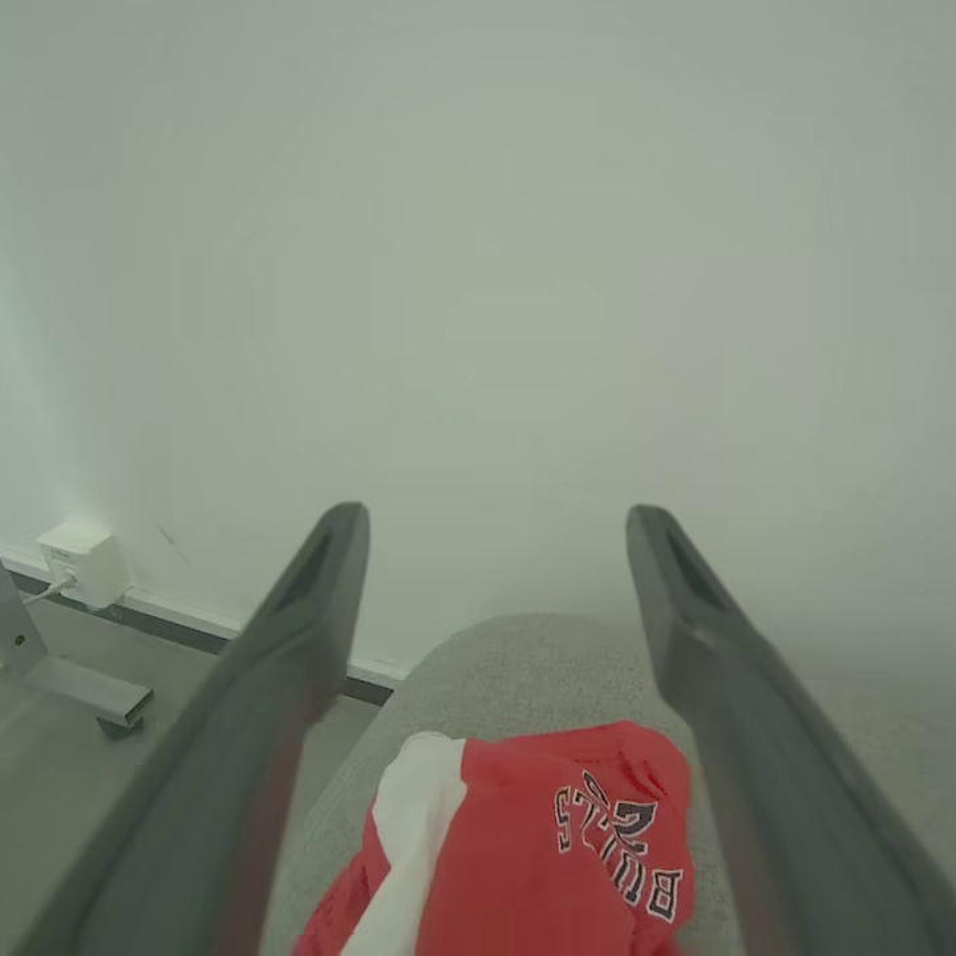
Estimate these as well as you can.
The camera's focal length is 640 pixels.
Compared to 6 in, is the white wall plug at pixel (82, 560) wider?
nope

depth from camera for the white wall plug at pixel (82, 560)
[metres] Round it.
0.77 m

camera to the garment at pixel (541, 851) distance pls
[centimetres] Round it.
21 cm

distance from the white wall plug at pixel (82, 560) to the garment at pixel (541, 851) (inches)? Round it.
29 in

